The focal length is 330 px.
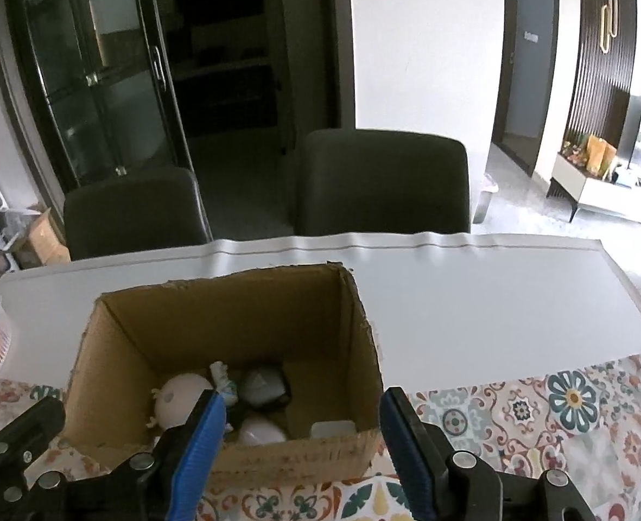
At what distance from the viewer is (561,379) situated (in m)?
0.336

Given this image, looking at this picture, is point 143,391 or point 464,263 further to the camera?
point 464,263

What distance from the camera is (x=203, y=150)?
9.127ft

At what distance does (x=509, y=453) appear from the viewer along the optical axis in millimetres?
275

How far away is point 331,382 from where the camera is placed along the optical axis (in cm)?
34.7

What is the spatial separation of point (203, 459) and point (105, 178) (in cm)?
178.0

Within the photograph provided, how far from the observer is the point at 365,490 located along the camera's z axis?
0.263 metres

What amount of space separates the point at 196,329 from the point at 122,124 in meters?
1.420

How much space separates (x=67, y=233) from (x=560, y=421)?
0.964 meters

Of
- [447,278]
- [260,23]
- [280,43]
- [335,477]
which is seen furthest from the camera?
[260,23]

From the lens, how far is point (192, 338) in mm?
316

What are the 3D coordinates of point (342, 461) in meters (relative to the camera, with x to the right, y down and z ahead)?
(0.017, 0.137, 0.201)

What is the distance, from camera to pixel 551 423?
0.962 ft

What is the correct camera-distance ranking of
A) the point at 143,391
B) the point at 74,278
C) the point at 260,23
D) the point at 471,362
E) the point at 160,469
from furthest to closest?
the point at 260,23
the point at 74,278
the point at 471,362
the point at 143,391
the point at 160,469

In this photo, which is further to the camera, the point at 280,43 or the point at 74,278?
the point at 280,43

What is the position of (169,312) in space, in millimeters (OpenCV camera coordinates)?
(-141, 45, 287)

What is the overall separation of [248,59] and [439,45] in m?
1.981

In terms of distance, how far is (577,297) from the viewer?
443mm

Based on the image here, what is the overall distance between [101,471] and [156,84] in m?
1.390

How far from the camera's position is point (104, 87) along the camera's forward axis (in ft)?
3.680

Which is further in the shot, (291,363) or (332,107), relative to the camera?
(332,107)

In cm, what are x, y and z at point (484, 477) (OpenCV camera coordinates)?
(3.9, 4.7, 5.8)

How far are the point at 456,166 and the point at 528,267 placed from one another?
27.5cm
